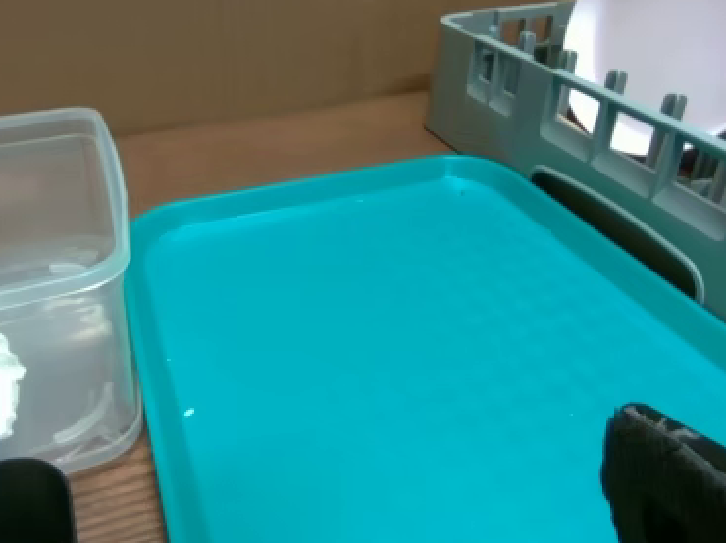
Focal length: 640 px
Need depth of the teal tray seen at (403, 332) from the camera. 0.361m
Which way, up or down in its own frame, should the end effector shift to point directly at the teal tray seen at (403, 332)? down
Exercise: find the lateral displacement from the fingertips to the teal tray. 0.057m right
